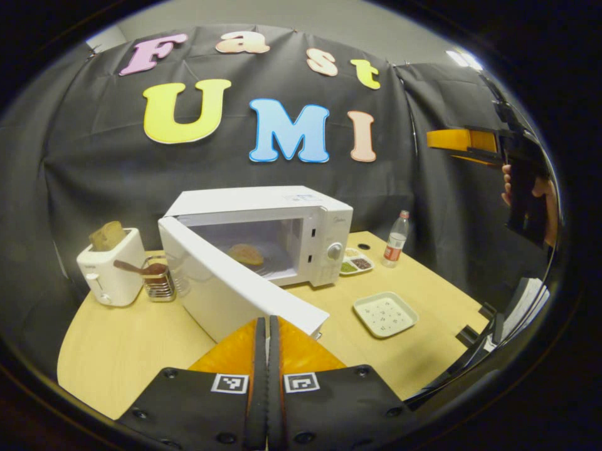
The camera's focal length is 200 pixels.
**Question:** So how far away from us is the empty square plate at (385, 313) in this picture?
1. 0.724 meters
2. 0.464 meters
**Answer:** 2

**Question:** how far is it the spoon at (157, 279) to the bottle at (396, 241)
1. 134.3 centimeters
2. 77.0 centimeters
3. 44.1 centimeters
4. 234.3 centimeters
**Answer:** 2

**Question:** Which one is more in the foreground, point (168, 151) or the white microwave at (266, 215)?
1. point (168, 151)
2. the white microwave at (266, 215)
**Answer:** 2

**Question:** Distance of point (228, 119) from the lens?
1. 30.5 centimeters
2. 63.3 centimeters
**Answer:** 2

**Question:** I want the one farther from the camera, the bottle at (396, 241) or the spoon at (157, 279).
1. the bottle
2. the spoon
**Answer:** 1

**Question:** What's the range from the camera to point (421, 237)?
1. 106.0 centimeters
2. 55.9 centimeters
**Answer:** 1

